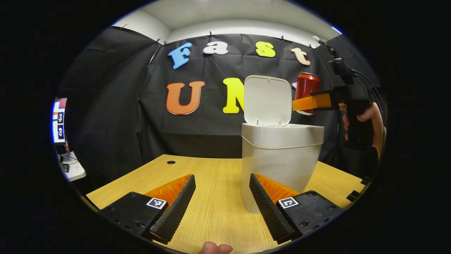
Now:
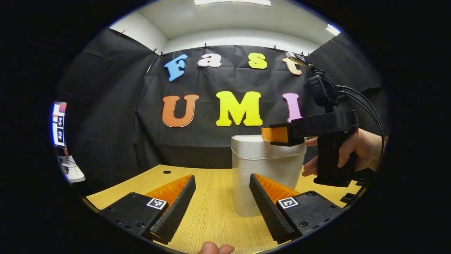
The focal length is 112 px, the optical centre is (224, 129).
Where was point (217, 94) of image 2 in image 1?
[224, 81]
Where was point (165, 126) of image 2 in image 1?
[169, 114]
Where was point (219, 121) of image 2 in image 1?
[226, 108]
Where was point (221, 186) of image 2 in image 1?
[228, 178]
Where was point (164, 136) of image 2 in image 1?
[168, 124]
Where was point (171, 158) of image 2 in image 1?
[175, 147]
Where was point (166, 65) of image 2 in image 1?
[170, 54]
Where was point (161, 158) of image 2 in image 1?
[166, 147]
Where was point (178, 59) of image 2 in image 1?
[182, 47]
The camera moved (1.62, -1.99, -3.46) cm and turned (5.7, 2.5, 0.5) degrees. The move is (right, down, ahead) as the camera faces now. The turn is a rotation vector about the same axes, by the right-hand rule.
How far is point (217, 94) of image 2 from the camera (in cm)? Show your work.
Same point in image 1: (224, 81)
Lens distortion: too large to triangulate
Depth ≈ 80.9 cm
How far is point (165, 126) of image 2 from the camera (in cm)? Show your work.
Same point in image 1: (169, 114)
Lens distortion: too large to triangulate
Depth ≈ 76.2 cm
